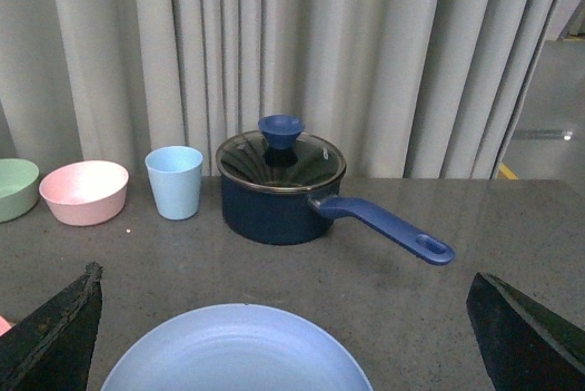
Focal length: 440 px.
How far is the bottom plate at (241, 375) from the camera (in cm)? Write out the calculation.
Physical span ≈ 21.0 cm
Edge pixels: (109, 375), (365, 375)
Span in pixels = 365 - 109 = 256 px
Distance from the camera = focal length × physical span / span in pixels = 440 × 21.0 / 256 = 36.1 cm
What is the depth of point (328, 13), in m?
0.613
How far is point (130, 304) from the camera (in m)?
0.481
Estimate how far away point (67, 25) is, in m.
0.591
